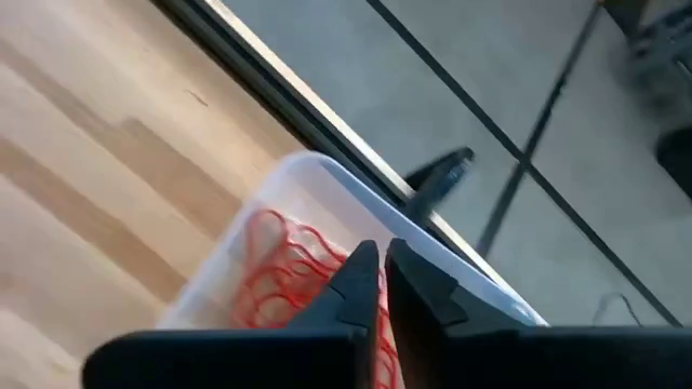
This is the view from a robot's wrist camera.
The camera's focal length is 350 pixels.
From the camera's viewpoint, is the surface at <604, 174> closer in than the surface at <422, 212>?
No.
From the camera, how far is the surface at <628, 314>?
1.83 meters.
Would the surface at <458, 25> be more than 1 meter from the camera in this shot?
Yes.
